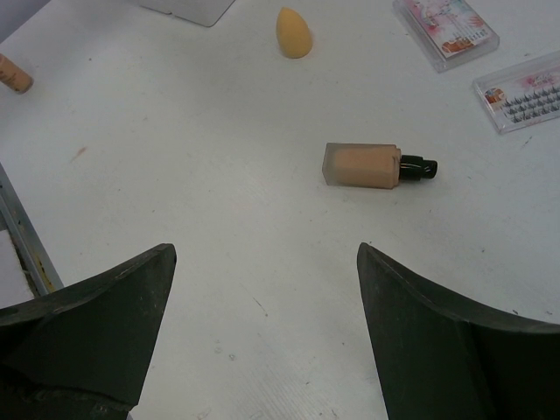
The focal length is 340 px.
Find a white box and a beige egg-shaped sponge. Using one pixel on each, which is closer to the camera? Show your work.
White box: pixel (203, 17), depth ~ 48.1 cm
Beige egg-shaped sponge: pixel (292, 30), depth ~ 40.0 cm
Compare the depths: 40.0 < 48.1
Closer: beige egg-shaped sponge
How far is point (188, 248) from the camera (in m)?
0.365
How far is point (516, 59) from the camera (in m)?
0.341
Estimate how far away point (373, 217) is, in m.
0.321
